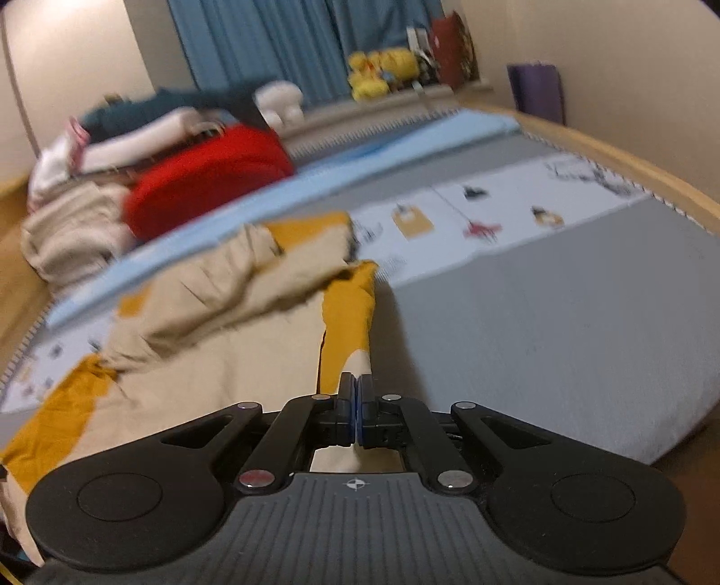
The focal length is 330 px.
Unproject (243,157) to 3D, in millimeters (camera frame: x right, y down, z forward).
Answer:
(-338, -425, 888)

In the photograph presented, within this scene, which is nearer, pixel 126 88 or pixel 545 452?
pixel 545 452

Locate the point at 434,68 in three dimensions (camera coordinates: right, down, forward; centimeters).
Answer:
(36.0, -110.8, 129.4)

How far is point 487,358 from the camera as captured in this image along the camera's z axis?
349 mm

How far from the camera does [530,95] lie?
1.05 m

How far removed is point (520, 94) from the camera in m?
1.08

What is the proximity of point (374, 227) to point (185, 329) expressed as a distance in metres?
0.40

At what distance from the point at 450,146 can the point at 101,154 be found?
3.950 ft

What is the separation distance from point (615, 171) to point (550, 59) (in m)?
0.83

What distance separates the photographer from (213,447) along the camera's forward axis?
0.07 metres

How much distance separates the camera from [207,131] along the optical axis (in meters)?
0.93

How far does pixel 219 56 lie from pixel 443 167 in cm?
172.0

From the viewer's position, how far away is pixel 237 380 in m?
0.40

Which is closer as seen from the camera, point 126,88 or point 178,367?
point 178,367

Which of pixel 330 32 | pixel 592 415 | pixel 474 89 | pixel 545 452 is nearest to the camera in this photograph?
pixel 545 452

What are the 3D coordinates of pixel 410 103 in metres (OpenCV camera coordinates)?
(0.229, -0.881, 1.307)

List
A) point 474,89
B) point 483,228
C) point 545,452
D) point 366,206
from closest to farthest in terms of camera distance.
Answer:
1. point 545,452
2. point 483,228
3. point 366,206
4. point 474,89

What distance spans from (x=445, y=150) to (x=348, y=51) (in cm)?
135.1

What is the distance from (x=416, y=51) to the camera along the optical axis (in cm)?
128.1

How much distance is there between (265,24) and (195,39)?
1.470 ft

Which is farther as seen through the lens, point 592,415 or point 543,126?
point 543,126

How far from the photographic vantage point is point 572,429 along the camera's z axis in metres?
0.25

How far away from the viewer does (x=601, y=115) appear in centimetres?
87.2
